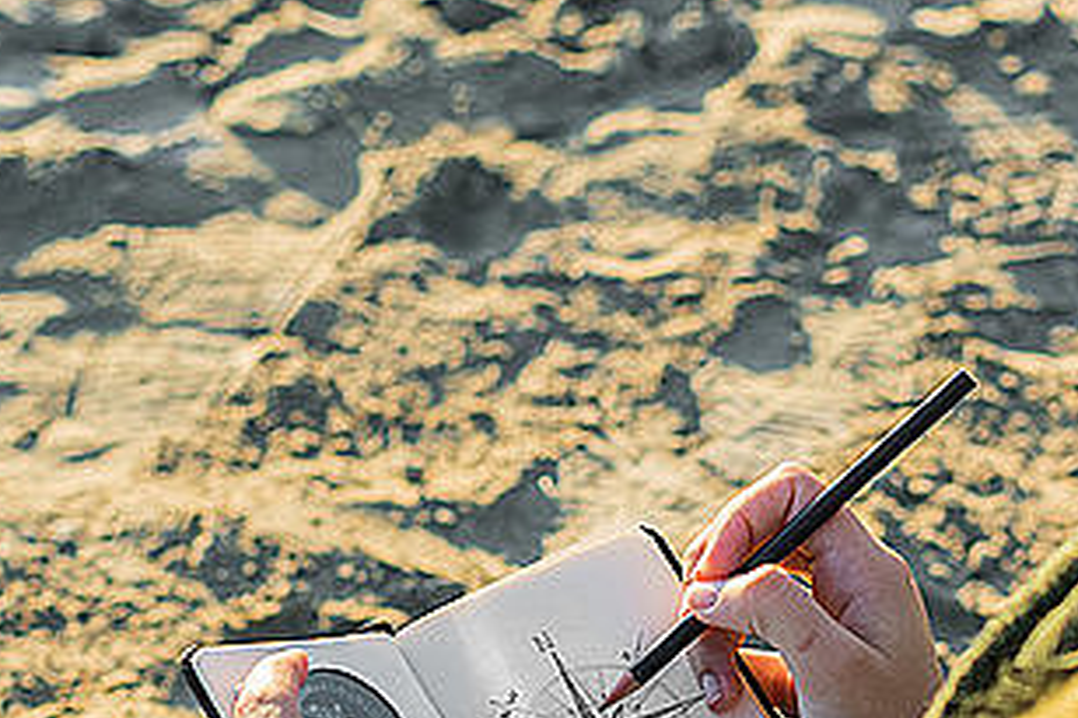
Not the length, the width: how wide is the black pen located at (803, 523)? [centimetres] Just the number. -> 0.7
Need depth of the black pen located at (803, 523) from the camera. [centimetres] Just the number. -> 110.6
